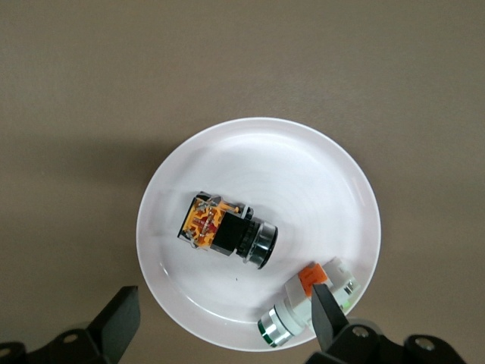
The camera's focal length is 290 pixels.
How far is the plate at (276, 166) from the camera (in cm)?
22.1
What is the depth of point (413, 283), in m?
0.249
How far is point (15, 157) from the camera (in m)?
0.227
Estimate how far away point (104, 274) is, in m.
0.243
